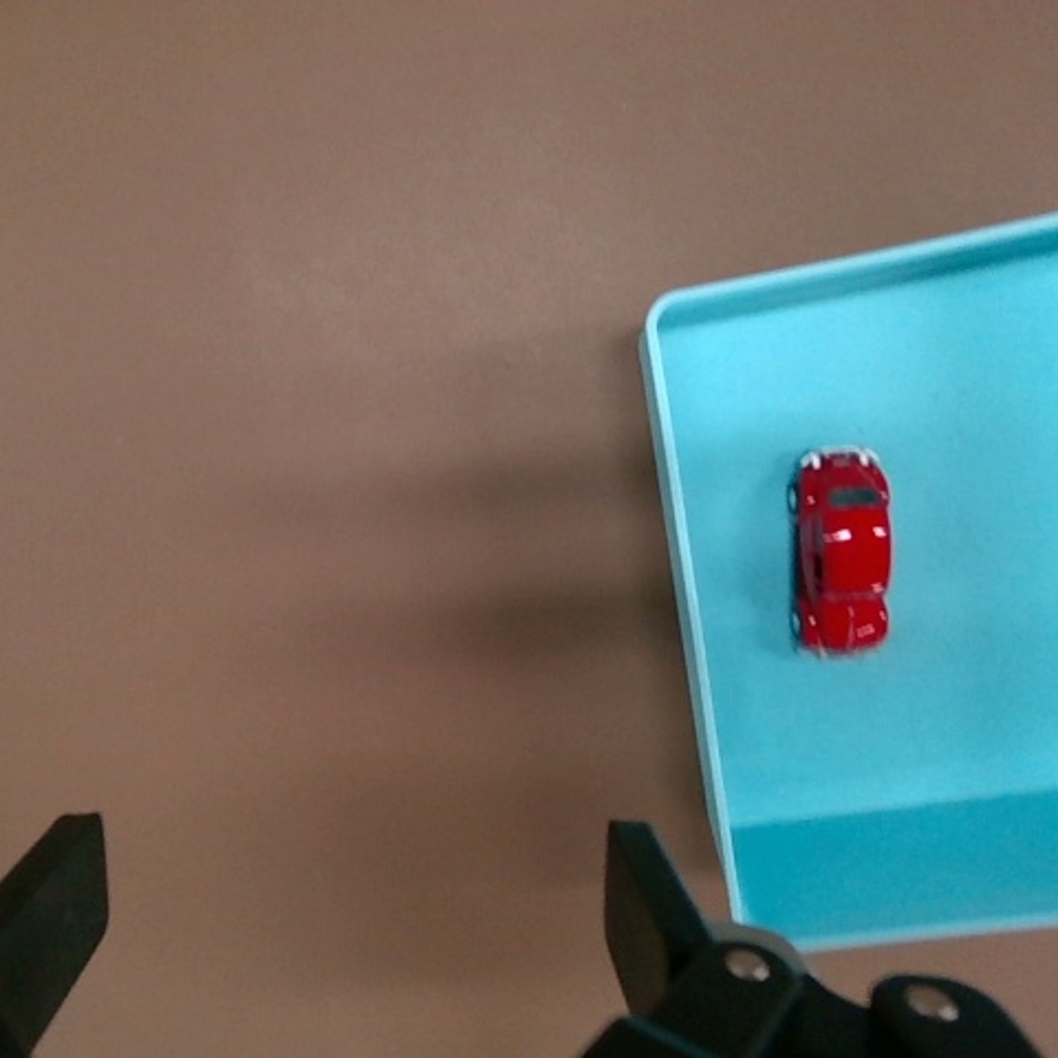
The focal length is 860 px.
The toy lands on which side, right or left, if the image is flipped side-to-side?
Left.

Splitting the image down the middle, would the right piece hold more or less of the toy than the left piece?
More.

